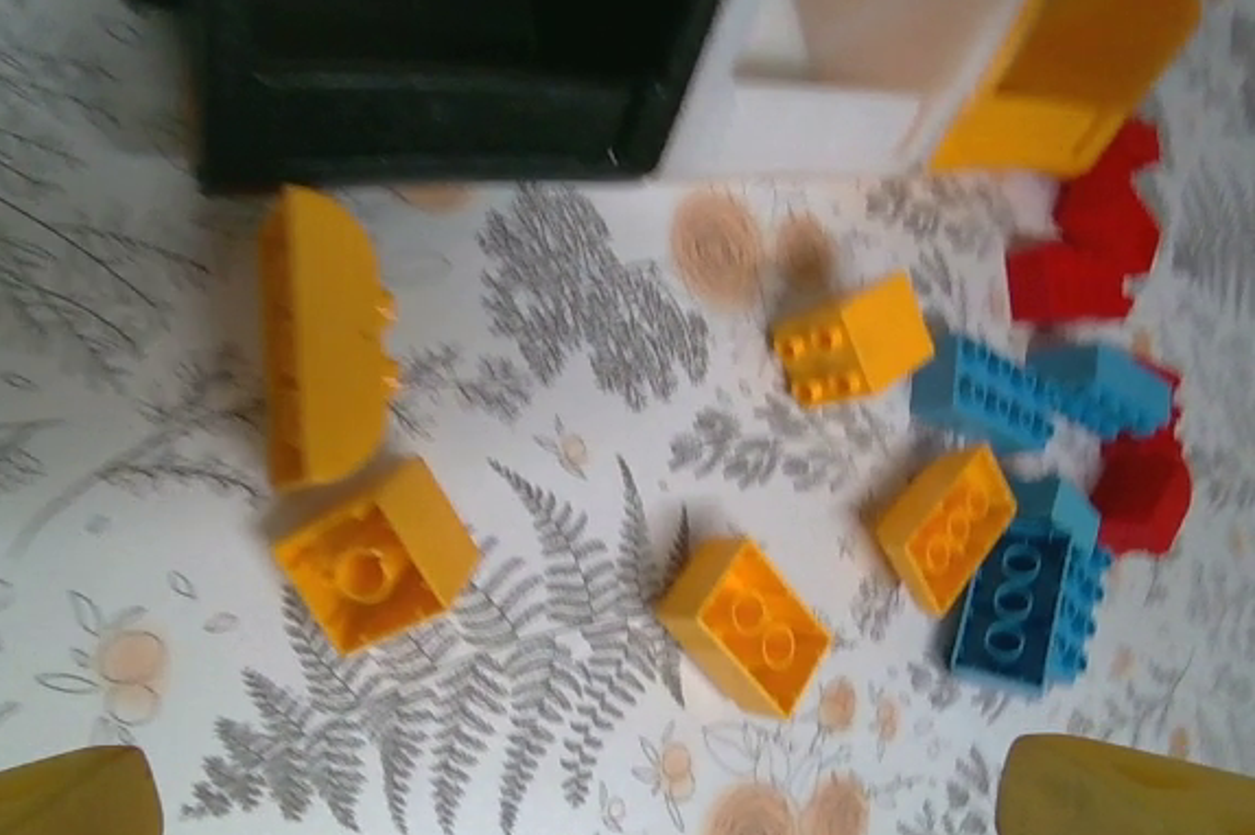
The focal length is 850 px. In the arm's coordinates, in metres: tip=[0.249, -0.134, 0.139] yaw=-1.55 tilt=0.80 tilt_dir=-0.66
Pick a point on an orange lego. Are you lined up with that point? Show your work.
Orange lego: pixel (726, 608)
Going straight down, the gripper lands at: (286, 679)
Gap right in the image ≈ 0.120 m
Gap up in the image ≈ 0.014 m
Image right, in the arm's axes = (cos(yaw), sin(yaw)) = (cos(-1.55), sin(-1.55)) = (0.021, -1.000)
Image up, in the arm's axes = (-sin(yaw), cos(yaw)) = (1.000, 0.021)
Move = gap right × image right + gap up × image up = 0.120 × (0.021, -1.000) + 0.014 × (1.000, 0.021) = (0.017, -0.120) m
Target = tip + move = (0.249, -0.134) + (0.017, -0.120) = (0.266, -0.254) m
Distance to move = √(0.017² + (-0.120)²) = 0.121 m
Lined up (within 0.02 m)? 0.121 ≥ 0.02, so no
